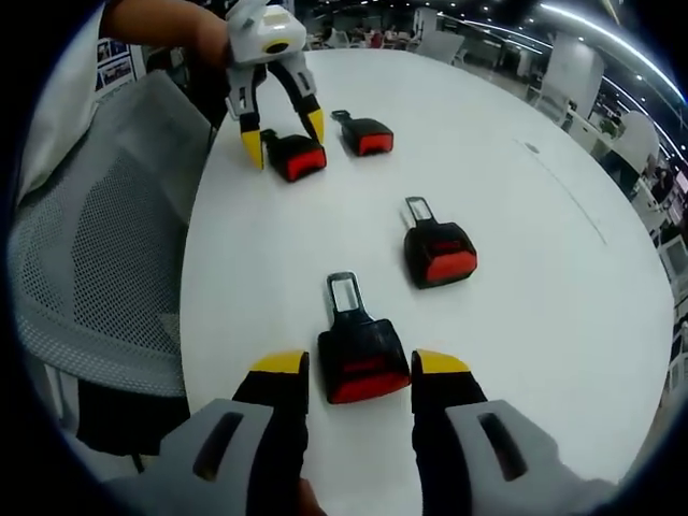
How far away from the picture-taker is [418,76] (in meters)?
0.543

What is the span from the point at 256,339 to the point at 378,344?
9.2cm

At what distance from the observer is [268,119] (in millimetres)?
341

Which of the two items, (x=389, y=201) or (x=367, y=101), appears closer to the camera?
(x=389, y=201)

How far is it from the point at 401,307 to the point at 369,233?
75 millimetres

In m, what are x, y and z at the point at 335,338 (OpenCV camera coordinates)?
(-0.008, 0.043, 0.117)

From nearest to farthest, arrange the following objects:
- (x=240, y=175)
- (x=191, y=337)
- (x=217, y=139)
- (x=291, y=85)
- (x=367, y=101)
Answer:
(x=191, y=337) → (x=291, y=85) → (x=240, y=175) → (x=217, y=139) → (x=367, y=101)

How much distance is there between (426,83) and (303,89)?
1.730 feet

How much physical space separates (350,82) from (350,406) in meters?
0.653

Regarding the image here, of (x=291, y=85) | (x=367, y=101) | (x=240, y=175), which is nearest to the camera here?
(x=291, y=85)

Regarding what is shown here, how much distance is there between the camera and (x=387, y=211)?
22.3 cm

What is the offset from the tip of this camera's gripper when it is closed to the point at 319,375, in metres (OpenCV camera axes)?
(-0.025, 0.017, 0.012)

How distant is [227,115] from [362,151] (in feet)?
1.177

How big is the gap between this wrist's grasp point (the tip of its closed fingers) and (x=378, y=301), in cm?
5.5

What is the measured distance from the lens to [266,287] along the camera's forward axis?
0.172 meters

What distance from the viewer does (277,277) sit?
0.583 feet

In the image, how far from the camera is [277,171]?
0.834 feet

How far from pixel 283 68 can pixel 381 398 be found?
0.327 m

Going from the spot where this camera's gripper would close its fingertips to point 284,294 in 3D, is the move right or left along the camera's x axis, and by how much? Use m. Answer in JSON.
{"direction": "left", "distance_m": 0.056}

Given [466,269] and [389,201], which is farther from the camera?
[389,201]

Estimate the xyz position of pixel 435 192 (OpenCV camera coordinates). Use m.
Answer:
(0.098, -0.076, 0.244)

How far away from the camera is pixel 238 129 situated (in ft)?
1.093

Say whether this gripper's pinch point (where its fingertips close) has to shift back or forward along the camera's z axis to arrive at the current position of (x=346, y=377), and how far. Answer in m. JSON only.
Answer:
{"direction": "back", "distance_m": 0.022}

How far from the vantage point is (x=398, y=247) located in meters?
0.198

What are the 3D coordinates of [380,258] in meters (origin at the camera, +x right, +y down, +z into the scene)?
(0.024, 0.000, 0.191)

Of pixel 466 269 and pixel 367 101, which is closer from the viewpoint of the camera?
pixel 466 269

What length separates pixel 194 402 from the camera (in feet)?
0.373
